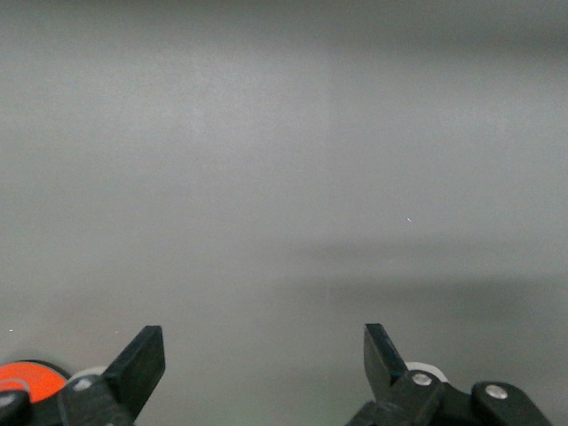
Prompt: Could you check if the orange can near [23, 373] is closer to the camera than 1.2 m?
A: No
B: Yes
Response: B

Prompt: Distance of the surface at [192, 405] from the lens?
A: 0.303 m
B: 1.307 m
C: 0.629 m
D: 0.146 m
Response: C

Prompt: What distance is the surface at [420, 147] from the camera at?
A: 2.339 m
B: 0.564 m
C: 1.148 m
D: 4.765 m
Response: B

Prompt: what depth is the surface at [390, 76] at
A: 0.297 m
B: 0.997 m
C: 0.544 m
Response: C

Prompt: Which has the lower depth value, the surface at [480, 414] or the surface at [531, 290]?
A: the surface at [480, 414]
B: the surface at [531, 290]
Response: A

